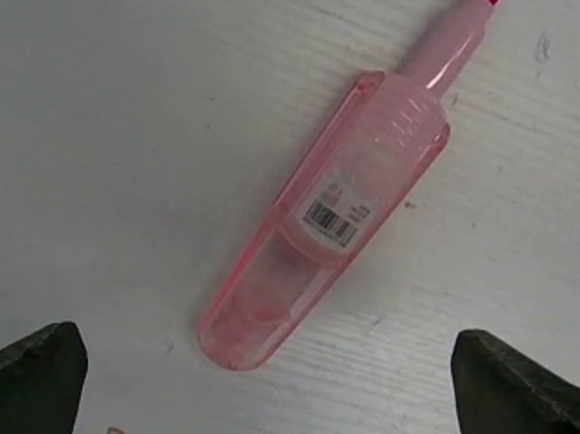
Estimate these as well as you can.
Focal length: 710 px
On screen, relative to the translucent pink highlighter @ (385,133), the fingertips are lower.
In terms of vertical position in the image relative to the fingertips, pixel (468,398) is further down.
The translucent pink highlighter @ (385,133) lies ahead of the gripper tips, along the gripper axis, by 49 mm.
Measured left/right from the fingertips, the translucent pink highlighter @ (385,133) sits 28 mm right.
